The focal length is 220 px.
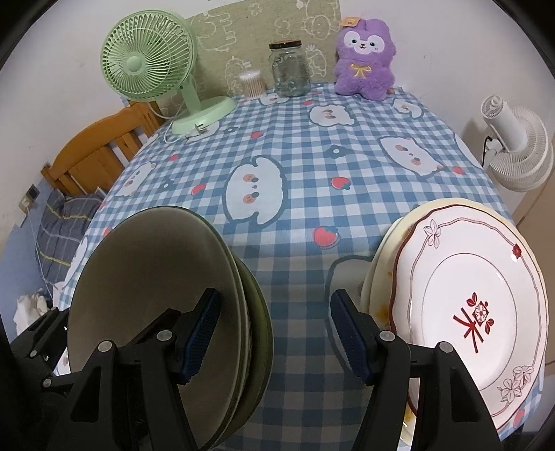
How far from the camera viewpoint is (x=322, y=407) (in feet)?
0.37

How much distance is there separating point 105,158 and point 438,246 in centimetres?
102.6

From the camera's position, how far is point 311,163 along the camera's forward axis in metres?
0.27

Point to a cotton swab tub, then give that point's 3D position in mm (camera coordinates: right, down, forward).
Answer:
(252, 84), at (-57, -338, 431)

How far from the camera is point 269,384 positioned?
130 mm

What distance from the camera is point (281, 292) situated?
17.6 cm

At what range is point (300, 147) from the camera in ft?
0.98

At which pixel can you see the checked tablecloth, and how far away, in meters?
(294, 155), 0.288 meters

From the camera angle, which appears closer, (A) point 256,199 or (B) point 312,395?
(B) point 312,395

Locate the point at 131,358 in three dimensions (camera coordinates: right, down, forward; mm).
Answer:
(-57, 51, 57)

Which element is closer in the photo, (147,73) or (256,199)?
(256,199)

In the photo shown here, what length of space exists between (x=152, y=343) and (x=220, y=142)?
1.177 feet

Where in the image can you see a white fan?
(518,145)

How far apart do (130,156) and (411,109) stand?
2.911ft

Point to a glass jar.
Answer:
(289, 70)

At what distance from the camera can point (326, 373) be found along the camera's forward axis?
0.13 metres

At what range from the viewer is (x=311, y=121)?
34.7 centimetres

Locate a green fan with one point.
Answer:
[155,68]

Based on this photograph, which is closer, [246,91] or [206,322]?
[206,322]

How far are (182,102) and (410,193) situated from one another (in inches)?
25.14

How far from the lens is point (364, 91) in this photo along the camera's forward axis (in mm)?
379

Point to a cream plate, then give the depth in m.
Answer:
[385, 257], 0.133 m

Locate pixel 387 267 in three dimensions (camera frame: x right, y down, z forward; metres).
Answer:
(0.072, 0.027, 0.126)
